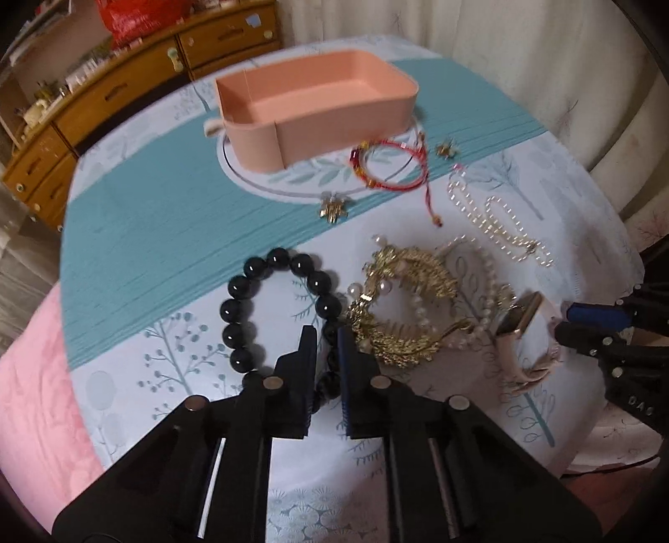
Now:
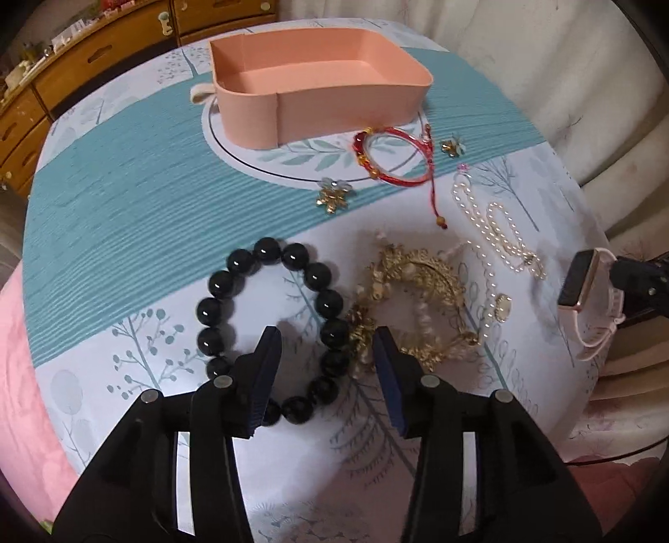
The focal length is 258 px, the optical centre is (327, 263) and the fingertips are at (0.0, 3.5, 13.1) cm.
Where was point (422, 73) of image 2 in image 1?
[409, 84]
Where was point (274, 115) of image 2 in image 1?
[276, 142]
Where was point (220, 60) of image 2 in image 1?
[226, 96]
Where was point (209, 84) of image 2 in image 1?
[219, 120]
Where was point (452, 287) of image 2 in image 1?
[444, 280]
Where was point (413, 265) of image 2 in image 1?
[405, 262]
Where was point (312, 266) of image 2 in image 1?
[315, 273]
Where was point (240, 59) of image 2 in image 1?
[246, 93]
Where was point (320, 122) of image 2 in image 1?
[320, 142]
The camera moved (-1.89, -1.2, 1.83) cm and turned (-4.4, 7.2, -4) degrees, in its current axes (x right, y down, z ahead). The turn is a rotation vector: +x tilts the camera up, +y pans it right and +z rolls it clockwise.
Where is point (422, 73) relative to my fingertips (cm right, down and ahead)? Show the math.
Match in image 1: (409, 84)
Lens distortion: too large to triangulate
Depth ≈ 17.6 cm
Right of the camera ≈ 8.7 cm
Down from the camera ≈ -17.4 cm
From the fingertips = (right, down, depth) - fingertips = (8.7, -17.4, 17.6) - (0.0, 3.5, 13.1) = (8.7, -20.9, 4.5) cm
Would the fingertips close on that exact spot? no
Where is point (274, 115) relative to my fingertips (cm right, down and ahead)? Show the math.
Match in image 1: (276, 142)
Lens distortion: too large to triangulate
Depth ≈ 14.5 cm
Right of the camera ≈ -3.5 cm
Down from the camera ≈ -9.6 cm
From the fingertips = (right, down, depth) - fingertips = (-3.5, -9.6, 14.5) - (0.0, 3.5, 13.1) = (-3.5, -13.1, 1.4) cm
Would the fingertips close on that exact spot? no
